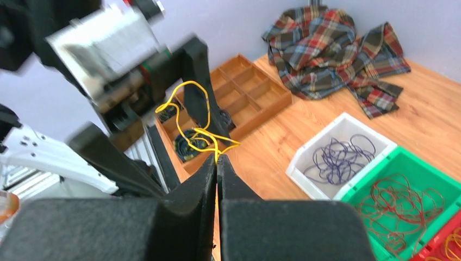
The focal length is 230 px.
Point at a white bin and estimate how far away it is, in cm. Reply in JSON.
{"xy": [346, 126], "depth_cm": 51.0}
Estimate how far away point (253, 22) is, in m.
0.769
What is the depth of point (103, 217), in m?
0.032
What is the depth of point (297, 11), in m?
0.787
